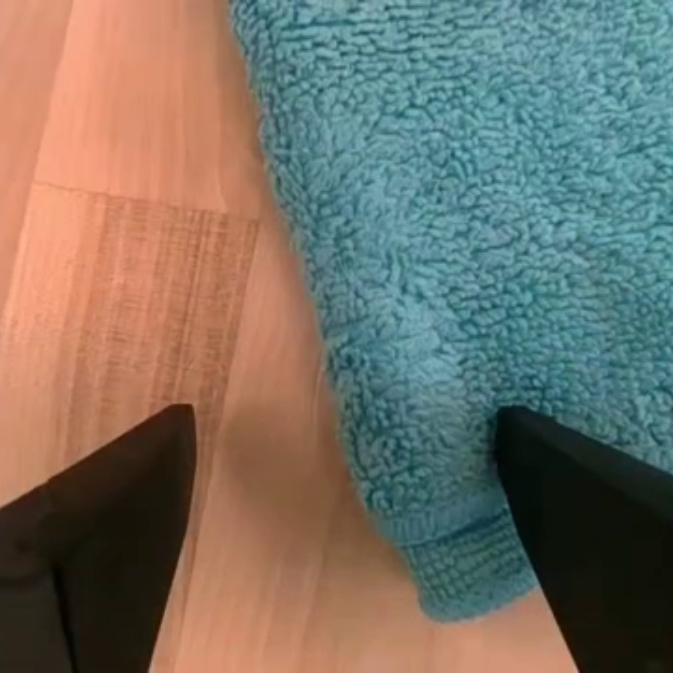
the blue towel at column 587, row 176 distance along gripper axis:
2.2 centimeters
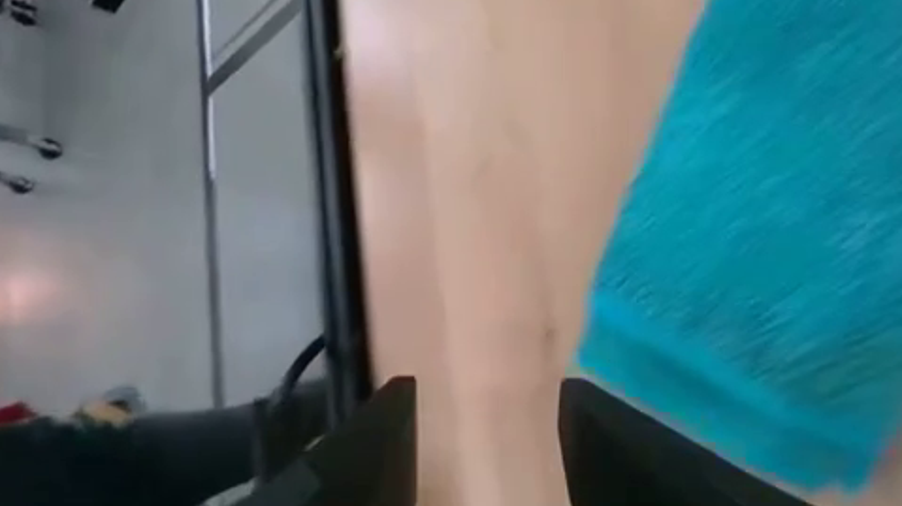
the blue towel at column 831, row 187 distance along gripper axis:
4.2 centimeters
